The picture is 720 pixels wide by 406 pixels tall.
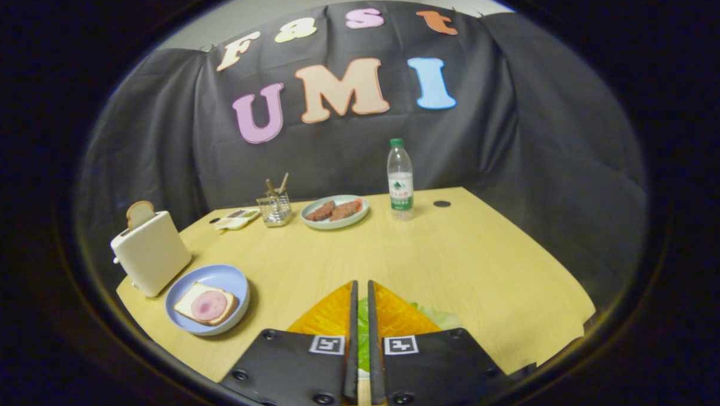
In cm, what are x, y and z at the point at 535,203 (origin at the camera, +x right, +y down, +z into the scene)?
(76.9, -0.3, 59.4)

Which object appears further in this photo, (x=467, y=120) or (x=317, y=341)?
(x=467, y=120)

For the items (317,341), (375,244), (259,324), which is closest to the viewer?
(317,341)

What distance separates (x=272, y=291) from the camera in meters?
0.302

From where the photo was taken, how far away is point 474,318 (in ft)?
0.607

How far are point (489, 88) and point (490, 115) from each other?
159 mm

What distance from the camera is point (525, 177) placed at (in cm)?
62.6

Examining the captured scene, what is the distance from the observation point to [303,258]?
0.402 m

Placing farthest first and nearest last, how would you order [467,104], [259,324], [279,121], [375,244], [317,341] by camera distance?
[279,121] → [467,104] → [375,244] → [259,324] → [317,341]

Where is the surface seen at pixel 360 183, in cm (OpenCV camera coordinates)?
(0.0, -9.8, 85.9)

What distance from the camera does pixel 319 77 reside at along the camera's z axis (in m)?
0.682

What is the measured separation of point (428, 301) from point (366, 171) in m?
0.682

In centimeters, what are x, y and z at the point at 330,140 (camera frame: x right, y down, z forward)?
(-13.0, -31.2, 80.0)

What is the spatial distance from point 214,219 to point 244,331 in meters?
0.710

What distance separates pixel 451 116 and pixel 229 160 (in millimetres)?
1100

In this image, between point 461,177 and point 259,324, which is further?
point 461,177

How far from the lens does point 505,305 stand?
0.185m

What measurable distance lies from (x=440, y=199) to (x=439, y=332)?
601 mm

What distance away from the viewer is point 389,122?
75.1 centimetres

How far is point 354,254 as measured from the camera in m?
0.395

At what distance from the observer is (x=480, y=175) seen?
0.719 meters

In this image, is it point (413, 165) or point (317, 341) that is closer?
point (317, 341)
